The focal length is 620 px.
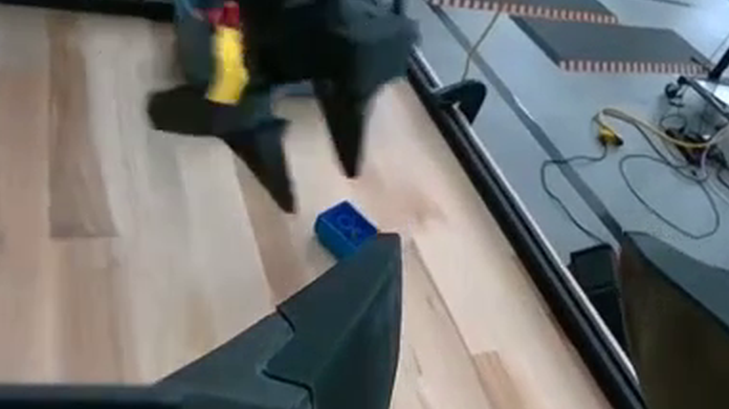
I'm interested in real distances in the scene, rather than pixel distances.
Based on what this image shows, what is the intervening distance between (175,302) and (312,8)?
0.213 m

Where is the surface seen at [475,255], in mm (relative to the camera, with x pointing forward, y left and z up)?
(542, -99, -44)

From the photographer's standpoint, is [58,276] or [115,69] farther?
[115,69]

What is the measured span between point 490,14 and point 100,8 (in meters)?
3.010

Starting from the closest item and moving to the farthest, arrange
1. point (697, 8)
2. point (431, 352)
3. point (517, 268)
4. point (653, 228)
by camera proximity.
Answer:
point (431, 352) → point (517, 268) → point (653, 228) → point (697, 8)

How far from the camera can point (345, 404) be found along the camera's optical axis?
7.4cm

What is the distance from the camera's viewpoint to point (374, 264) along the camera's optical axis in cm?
9.3

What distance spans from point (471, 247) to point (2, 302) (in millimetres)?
342

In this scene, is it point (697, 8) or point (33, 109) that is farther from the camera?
point (697, 8)

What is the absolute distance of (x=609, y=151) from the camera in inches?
104.54

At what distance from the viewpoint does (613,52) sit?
11.519 ft

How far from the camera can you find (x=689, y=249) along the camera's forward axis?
7.574 feet

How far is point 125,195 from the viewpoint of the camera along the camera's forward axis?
48.2 centimetres

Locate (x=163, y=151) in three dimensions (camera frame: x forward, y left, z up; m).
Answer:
(0.525, 0.160, 0.044)

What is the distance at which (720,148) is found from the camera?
3.000 metres

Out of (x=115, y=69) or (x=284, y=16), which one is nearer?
(x=284, y=16)

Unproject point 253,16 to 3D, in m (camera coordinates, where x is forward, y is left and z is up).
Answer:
(0.363, 0.063, 0.110)

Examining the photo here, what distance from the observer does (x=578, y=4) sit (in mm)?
3916

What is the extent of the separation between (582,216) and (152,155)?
197.7 centimetres

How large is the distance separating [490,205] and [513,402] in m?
0.204

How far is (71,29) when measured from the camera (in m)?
0.604

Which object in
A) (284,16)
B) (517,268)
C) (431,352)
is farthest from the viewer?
(517,268)

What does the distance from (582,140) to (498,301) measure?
2340 millimetres
